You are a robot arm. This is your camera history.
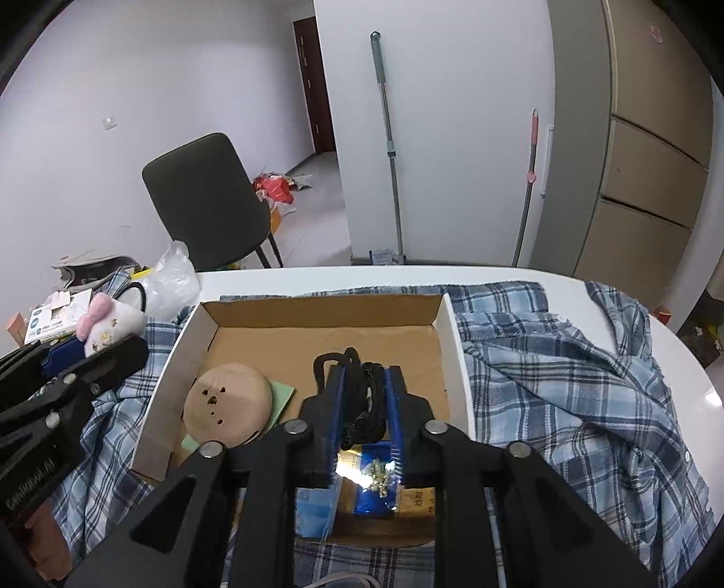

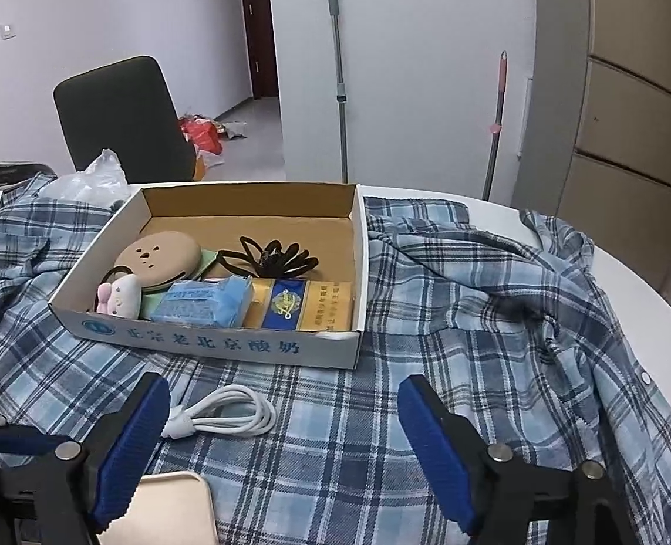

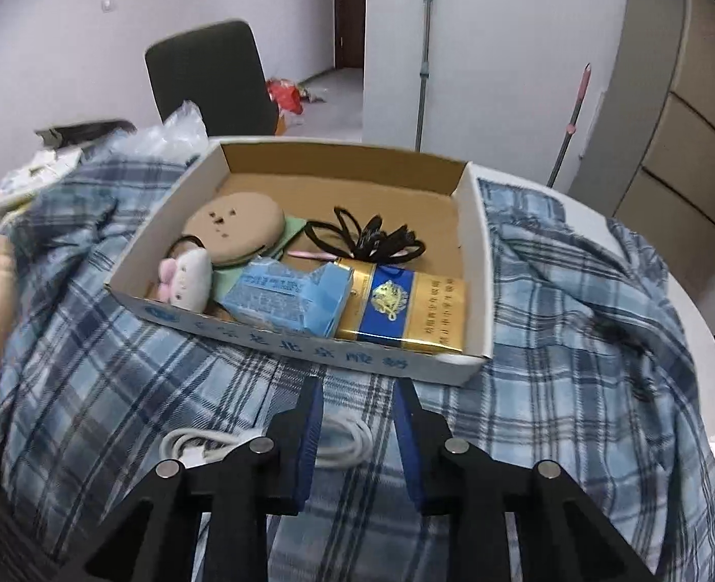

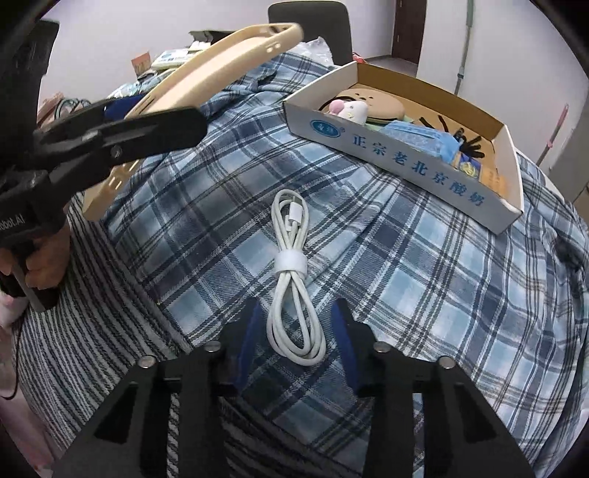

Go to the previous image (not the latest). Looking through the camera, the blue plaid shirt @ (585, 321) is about 19.4 centimetres away.
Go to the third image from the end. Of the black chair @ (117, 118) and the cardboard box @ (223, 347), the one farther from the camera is the black chair.
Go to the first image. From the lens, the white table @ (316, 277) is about 34.0 centimetres away.
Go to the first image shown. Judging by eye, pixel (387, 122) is 96.2 centimetres from the camera.
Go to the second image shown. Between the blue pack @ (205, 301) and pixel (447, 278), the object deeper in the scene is pixel (447, 278).
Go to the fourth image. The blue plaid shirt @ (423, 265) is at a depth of 14.2 centimetres.
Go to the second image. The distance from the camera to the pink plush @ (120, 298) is 23.3 centimetres.
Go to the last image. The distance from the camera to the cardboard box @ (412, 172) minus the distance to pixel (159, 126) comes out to 9.8 centimetres.
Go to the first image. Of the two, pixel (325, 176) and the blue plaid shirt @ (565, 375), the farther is pixel (325, 176).
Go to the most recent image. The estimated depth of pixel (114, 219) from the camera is 18.4 centimetres.
